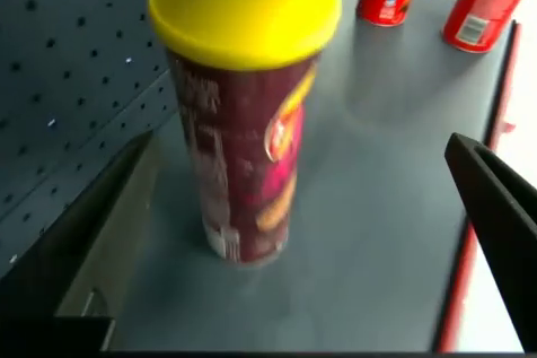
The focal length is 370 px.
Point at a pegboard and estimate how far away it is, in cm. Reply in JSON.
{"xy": [44, 83], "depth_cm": 23.3}
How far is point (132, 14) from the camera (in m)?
0.277
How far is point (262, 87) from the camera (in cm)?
13.7
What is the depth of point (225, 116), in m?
0.150
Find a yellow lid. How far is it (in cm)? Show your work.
Pixel: (245, 6)
Edges: (149, 10), (340, 10)
Size in pixels = 340 − 149 = 191 px
Real size ≈ 6.8 cm
Depth = focal length × real size ÷ size in pixels = 370 × 6.8 ÷ 191 = 13.2 cm
